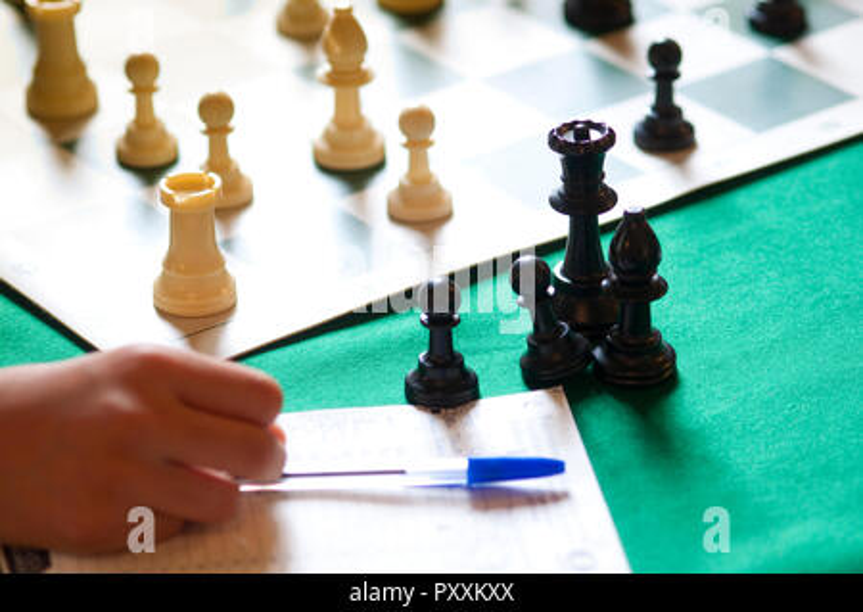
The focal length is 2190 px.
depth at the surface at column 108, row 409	29 inches
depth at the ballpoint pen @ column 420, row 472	31 inches
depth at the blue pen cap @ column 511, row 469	31 inches
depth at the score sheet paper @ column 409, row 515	30 inches
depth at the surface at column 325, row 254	38 inches
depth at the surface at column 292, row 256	38 inches
